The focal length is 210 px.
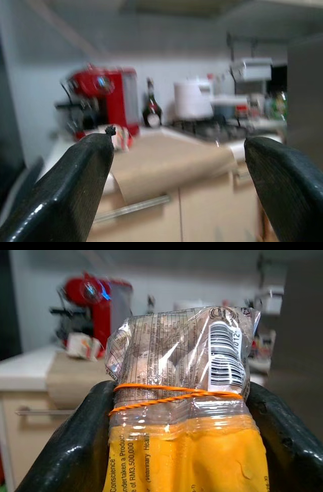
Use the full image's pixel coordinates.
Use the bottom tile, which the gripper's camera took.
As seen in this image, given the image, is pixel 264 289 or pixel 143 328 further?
pixel 264 289

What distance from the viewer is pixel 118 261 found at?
0.937 metres

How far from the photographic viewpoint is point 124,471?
0.064 m

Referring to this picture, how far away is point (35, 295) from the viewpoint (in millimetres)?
933

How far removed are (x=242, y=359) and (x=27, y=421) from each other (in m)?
0.586

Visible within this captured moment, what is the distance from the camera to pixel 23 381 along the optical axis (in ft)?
1.587

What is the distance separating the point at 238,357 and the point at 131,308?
0.976m

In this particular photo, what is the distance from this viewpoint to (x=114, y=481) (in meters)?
0.063

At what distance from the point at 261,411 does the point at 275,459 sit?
16mm

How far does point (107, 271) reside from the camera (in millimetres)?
944

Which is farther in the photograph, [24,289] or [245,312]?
[24,289]

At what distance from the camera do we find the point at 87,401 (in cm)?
7.2

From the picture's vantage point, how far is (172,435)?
0.220 ft

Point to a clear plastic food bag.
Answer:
[183, 365]

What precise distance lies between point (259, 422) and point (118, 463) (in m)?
0.050

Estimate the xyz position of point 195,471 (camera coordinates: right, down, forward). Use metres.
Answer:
(0.011, 0.031, 0.062)

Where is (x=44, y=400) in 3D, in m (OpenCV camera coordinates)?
(-0.282, 0.079, 0.505)

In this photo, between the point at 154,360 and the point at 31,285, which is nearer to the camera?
the point at 154,360
